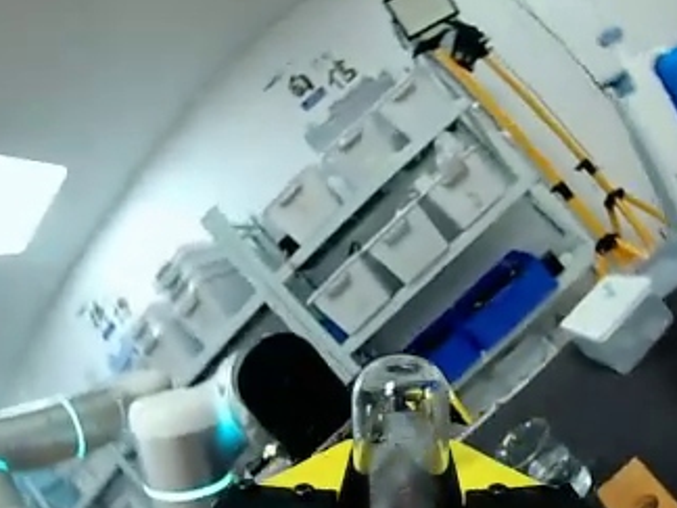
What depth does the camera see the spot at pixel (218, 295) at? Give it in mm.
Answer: 2001 mm
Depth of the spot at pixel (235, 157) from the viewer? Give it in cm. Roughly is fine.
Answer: 251 cm
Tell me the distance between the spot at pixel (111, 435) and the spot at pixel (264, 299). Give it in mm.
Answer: 1275 mm
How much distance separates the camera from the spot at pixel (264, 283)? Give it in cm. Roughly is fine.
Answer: 190 cm
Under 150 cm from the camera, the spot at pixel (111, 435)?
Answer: Yes
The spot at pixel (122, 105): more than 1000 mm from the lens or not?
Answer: Yes
